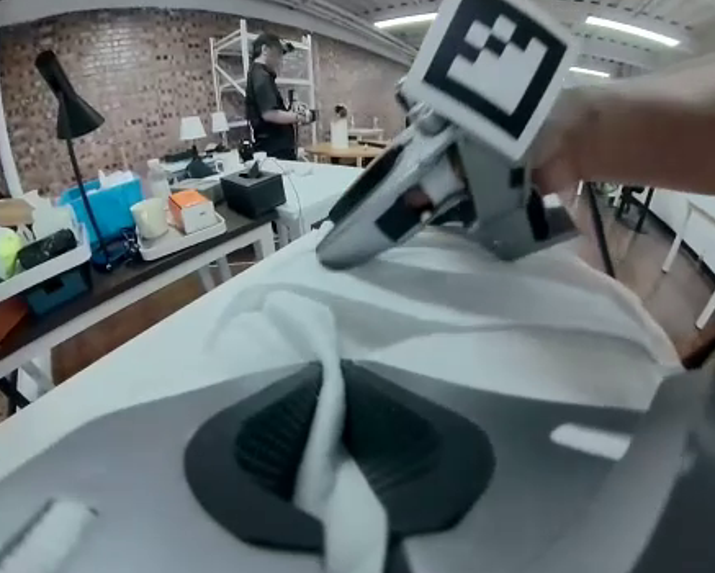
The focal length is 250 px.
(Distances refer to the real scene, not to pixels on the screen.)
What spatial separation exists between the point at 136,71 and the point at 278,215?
2.45 m

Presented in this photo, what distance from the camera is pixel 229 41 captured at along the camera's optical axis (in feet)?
4.85

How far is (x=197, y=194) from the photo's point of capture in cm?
56.0

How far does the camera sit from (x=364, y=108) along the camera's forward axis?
160.21 inches

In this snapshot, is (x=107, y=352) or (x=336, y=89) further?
(x=336, y=89)

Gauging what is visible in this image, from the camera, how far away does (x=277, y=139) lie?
1.38 m

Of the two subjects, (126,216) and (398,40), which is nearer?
(126,216)

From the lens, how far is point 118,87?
1.12m

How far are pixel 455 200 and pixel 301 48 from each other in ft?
10.25

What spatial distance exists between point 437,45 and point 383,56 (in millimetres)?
6128

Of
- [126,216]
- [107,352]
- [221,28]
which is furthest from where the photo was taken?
[221,28]

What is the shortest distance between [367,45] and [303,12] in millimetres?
1748

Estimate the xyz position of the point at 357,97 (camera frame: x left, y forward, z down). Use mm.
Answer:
(-96, 3794, -3480)

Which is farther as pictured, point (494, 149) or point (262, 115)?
point (262, 115)

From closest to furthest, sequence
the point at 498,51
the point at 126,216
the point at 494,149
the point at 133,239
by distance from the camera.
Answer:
the point at 498,51 < the point at 494,149 < the point at 133,239 < the point at 126,216

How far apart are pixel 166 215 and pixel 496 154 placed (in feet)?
2.47

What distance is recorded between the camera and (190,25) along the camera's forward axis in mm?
1281

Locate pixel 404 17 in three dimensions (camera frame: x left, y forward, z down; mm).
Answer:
(-827, 2235, -3652)

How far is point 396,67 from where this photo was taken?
4453 millimetres

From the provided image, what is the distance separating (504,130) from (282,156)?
5.512ft

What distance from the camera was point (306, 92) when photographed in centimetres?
252.0

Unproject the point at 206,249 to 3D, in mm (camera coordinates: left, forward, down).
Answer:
(369, 537, -82)

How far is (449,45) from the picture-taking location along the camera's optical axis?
0.07 metres
